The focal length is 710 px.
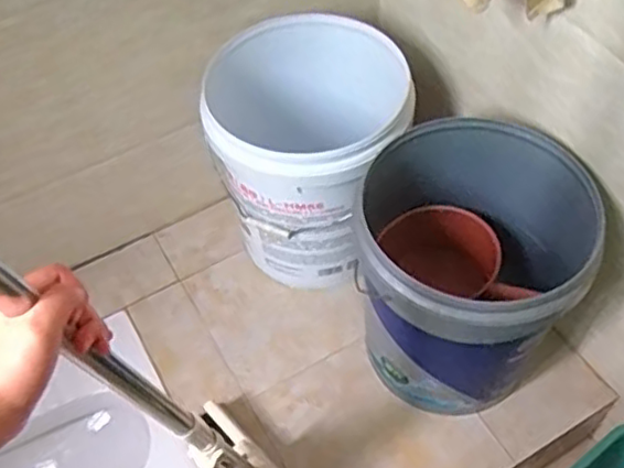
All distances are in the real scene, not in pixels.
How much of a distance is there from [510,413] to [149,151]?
27.75 inches

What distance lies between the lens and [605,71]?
816 mm

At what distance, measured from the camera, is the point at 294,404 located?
1099mm

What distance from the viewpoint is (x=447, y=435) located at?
1.07 meters

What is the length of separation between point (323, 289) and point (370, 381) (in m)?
0.19

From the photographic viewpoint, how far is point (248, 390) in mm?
1131

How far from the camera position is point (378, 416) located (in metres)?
1.08

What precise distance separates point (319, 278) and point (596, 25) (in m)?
0.59

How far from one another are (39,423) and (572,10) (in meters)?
0.97

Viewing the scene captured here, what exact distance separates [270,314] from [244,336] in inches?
2.24

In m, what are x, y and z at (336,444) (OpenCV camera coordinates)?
(0.037, 0.315, 1.062)

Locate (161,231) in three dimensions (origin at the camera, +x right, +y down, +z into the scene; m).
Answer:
(-0.278, -0.004, 1.304)

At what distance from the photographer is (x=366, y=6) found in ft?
3.90

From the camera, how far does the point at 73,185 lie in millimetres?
1102

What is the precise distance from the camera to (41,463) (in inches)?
45.67

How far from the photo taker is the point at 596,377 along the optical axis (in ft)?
3.68

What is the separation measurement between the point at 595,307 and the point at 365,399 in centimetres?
37.1

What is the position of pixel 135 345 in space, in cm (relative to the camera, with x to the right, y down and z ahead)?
(-29.4, 18.5, 117.6)
